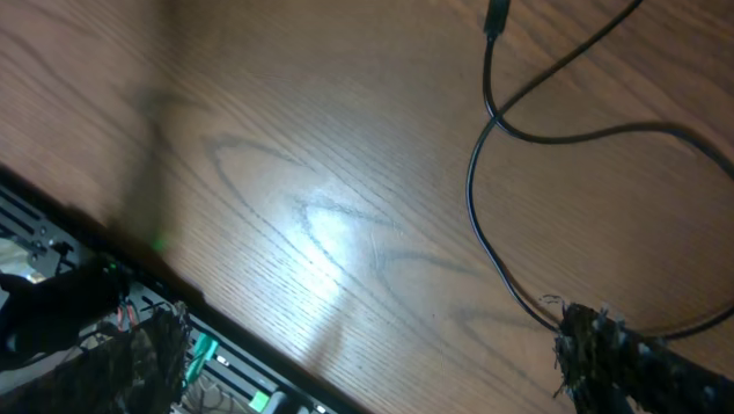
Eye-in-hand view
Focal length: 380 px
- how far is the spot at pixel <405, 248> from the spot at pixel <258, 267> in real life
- roughly 16.0 centimetres
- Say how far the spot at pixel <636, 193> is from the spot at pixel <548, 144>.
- roughly 8.4 centimetres
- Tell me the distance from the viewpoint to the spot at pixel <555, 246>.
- roughly 33.9 centimetres
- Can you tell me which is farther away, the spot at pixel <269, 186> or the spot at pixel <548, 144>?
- the spot at pixel <269, 186>
